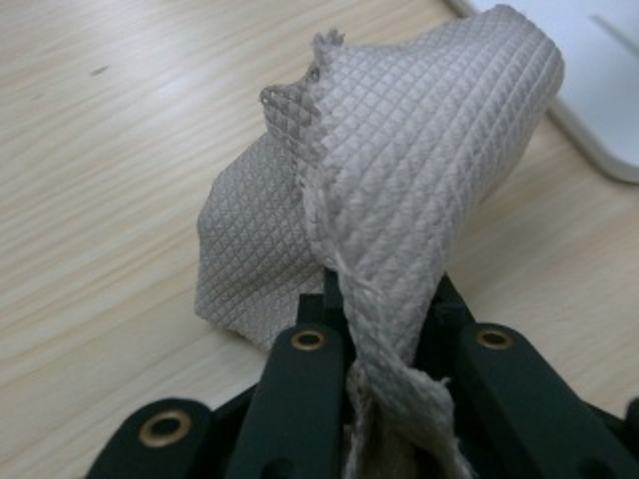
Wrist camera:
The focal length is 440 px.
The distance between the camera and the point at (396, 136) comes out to 7.8 cm.
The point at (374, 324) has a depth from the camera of 7.1 cm.
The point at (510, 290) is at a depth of 14.0 cm.
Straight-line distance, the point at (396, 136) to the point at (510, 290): 8.7 cm.
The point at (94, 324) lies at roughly 15.5 cm from the camera.
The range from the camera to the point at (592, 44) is 17.3 cm.
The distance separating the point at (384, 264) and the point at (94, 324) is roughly 12.2 cm.
